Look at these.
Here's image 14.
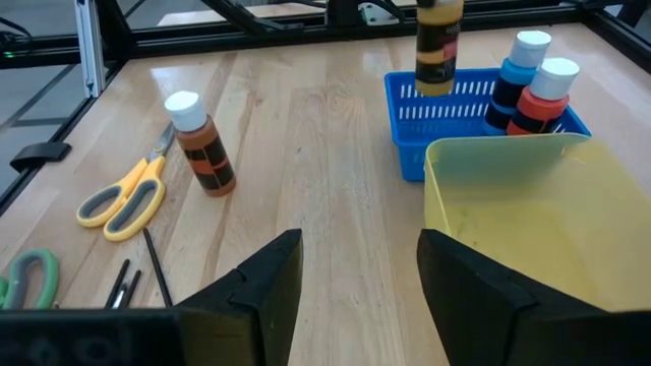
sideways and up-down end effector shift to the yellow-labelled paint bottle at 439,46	right by 7.1 centimeters / up by 6.6 centimeters
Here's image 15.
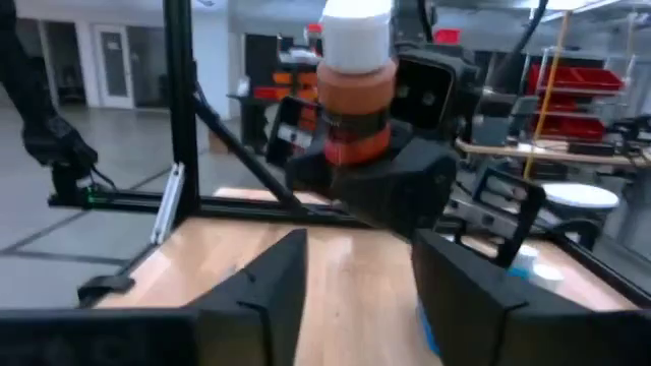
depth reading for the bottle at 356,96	16.2 centimeters
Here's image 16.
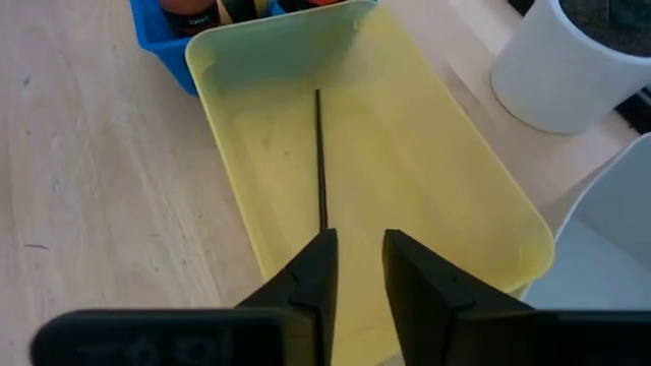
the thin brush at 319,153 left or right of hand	left
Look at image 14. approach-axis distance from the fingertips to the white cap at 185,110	16.0 centimeters
